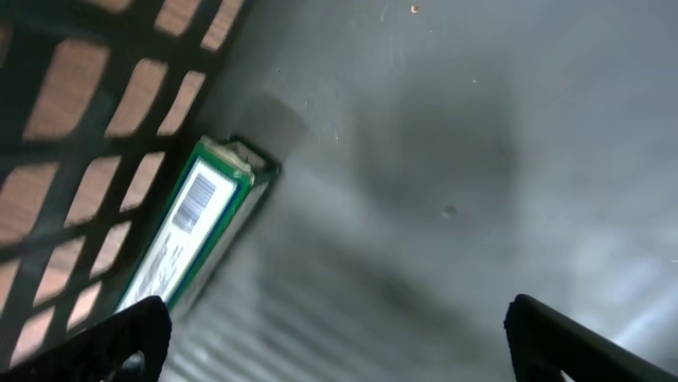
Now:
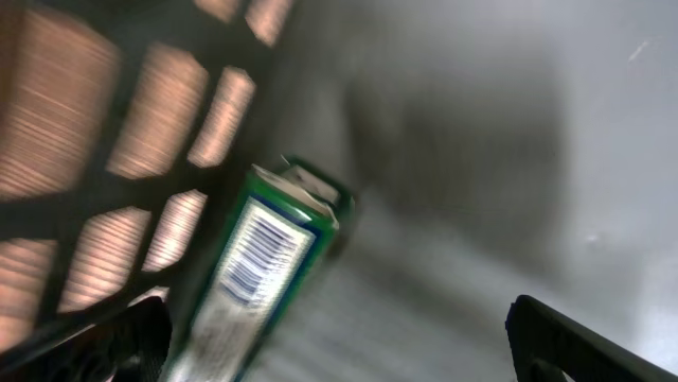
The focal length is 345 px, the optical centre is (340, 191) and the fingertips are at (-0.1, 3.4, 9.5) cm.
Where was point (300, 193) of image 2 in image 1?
[232, 156]
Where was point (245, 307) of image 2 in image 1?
[188, 234]
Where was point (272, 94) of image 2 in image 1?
[222, 89]
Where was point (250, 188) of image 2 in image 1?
[199, 151]
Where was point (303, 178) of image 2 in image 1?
[239, 150]
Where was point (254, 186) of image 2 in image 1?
[202, 150]
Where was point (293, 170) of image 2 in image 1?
[234, 144]
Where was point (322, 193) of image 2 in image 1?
[251, 161]
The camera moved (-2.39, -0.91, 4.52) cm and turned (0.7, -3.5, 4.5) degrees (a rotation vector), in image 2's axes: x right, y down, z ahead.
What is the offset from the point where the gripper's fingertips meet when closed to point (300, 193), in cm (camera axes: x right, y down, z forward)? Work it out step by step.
Same point in image 1: (232, 156)
Lens distortion: small
Without the rotation = (232, 156) rotated by (-0.7, 3.5, -4.5) degrees = (253, 168)
Disparity in x = 253 - 300 = -47 px
Pixels from centre = 253 - 340 = -87 px
Depth = (focal length * move right - pixels from centre * move ahead) / disparity = (345 * (-2.39) - (-87) * 4.52) / (-47) = (-824.55 - (-393.24)) / (-47) = -431.31 / (-47) = 9.2 cm
Right of the camera = (x - centre x) * depth / focal length = (300 - 340) * 9.2 / 345 = -1.1 cm
Down from the camera = (y - centre y) * depth / focal length = (193 - 191) * 9.2 / 345 = 0.1 cm
From the fingertips = (right, down, depth) - fingertips = (-1.1, 0.1, 9.2) - (-0.1, 3.4, 9.5) = (-1.0, -3.3, -0.3) cm
Between the fingers? no
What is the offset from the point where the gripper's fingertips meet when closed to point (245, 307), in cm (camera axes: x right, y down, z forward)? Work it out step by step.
Same point in image 1: (188, 234)
Lens distortion: small
Without the rotation = (188, 234) rotated by (-0.7, 3.5, -4.5) degrees = (216, 248)
Disparity in y = 248 - 307 = -59 px
Pixels from centre = 248 - 191 = 57 px
Depth = (focal length * move down - pixels from centre * move ahead) / disparity = (345 * (-0.91) - 57 * 4.52) / (-59) = (-313.95 - 257.64) / (-59) = -571.59 / (-59) = 9.7 cm
Right of the camera = (x - centre x) * depth / focal length = (245 - 340) * 9.7 / 345 = -2.7 cm
Down from the camera = (y - centre y) * depth / focal length = (307 - 191) * 9.7 / 345 = 3.3 cm
From the fingertips = (right, down, depth) - fingertips = (-2.7, 3.3, 9.7) - (-0.1, 3.4, 9.5) = (-2.6, -0.1, 0.2) cm
Between the fingers? maybe
